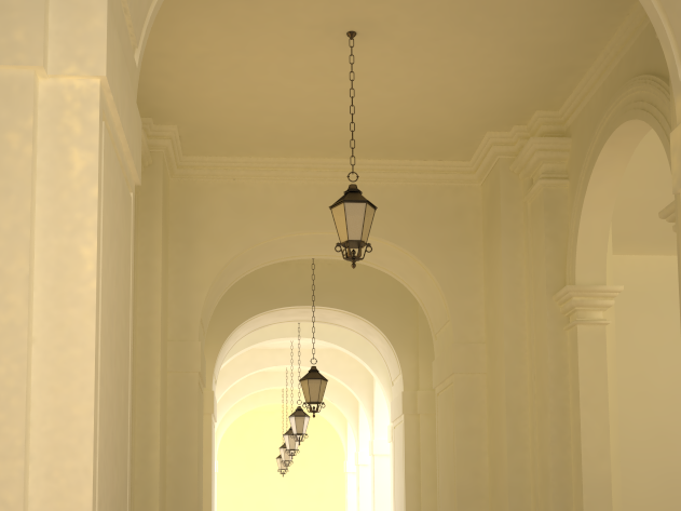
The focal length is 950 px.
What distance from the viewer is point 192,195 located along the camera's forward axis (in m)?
13.7

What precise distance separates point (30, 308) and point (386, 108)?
8.39 m

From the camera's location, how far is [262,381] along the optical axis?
1200 inches

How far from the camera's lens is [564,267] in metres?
12.0

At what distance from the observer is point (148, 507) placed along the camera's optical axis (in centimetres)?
1147

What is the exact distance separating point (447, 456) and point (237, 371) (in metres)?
13.8

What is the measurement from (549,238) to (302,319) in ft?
25.9

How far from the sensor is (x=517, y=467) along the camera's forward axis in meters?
12.0

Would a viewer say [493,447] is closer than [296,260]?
Yes

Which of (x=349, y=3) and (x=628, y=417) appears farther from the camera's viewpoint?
(x=628, y=417)

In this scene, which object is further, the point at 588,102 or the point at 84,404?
the point at 588,102

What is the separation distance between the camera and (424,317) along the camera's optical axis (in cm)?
1810

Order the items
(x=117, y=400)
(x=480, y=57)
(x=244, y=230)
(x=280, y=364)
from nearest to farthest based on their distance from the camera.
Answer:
(x=117, y=400) < (x=480, y=57) < (x=244, y=230) < (x=280, y=364)

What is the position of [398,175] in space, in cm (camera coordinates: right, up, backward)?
(83, 110, -1398)

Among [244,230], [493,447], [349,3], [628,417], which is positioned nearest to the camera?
[349,3]

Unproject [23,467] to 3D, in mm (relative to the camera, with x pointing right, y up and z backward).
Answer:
(-1467, -961, -4229)

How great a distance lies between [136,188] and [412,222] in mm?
4006

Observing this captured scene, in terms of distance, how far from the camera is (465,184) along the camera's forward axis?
557 inches

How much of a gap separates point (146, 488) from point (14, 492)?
7622 mm

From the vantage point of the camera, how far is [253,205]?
13771 mm

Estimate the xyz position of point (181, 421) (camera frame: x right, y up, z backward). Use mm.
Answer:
(-2184, -2256, -12792)

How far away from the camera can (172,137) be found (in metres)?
12.8

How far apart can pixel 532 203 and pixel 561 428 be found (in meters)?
3.03
